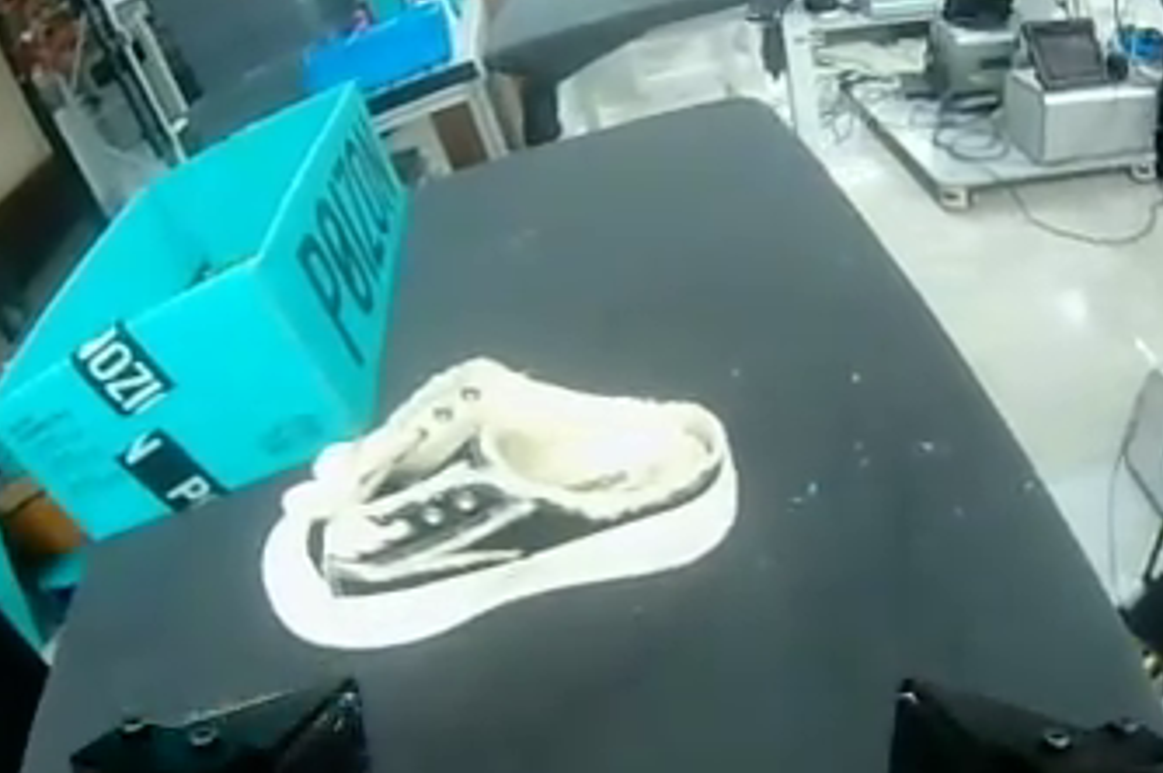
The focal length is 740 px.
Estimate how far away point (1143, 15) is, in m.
1.944
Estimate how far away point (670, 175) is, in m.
0.650
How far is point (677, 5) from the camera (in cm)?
118.0
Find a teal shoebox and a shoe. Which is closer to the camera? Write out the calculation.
Teal shoebox: at (210, 342), depth ≈ 40.3 cm
Shoe: at (506, 485), depth ≈ 30.7 cm
Comparison: 30.7 < 40.3
Closer: shoe
